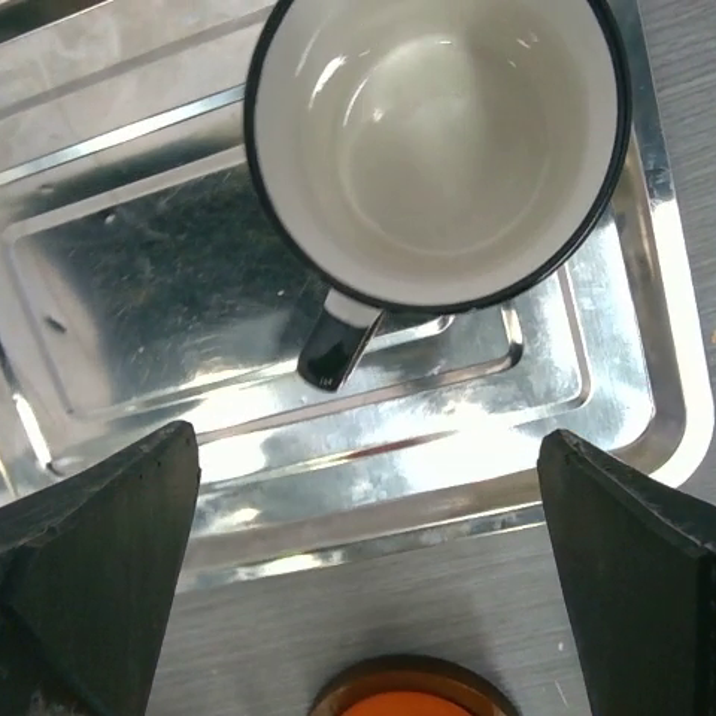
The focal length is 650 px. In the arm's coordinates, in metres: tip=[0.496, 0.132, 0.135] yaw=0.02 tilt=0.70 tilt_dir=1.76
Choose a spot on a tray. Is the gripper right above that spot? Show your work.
Tray: pixel (69, 299)
Going straight down, the gripper lands at: (412, 358)
Offset right in the image ≈ -0.148 m
Offset up in the image ≈ 0.024 m
Image right, in the arm's axes = (cos(yaw), sin(yaw)) = (cos(0.02), sin(0.02)) = (1.000, 0.020)
Image up, in the arm's axes = (-sin(yaw), cos(yaw)) = (-0.020, 1.000)
Move = offset right * image right + offset up * image up = -0.148 * (1.000, 0.020) + 0.024 * (-0.020, 1.000) = (-0.148, 0.021) m
Goal = tip + move = (0.496, 0.132) + (-0.148, 0.021) = (0.348, 0.153) m
Distance to move = sqrt((-0.148)^2 + 0.021^2) = 0.149 m
Lined up (within 0.02 m)? 0.149 >= 0.02, so no
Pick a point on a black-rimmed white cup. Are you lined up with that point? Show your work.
Black-rimmed white cup: pixel (437, 108)
Going straight down, the gripper lands at: (412, 358)
Offset right in the image ≈ 0.014 m
Offset up in the image ≈ 0.080 m
Image right, in the arm's axes = (cos(yaw), sin(yaw)) = (cos(0.02), sin(0.02)) = (1.000, 0.020)
Image up, in the arm's axes = (-sin(yaw), cos(yaw)) = (-0.020, 1.000)
Move = offset right * image right + offset up * image up = 0.014 * (1.000, 0.020) + 0.080 * (-0.020, 1.000) = (0.012, 0.080) m
Goal = tip + move = (0.496, 0.132) + (0.012, 0.080) = (0.508, 0.212) m
Distance to move = sqrt(0.012^2 + 0.080^2) = 0.081 m
Lined up (within 0.02 m)? 0.081 >= 0.02, so no
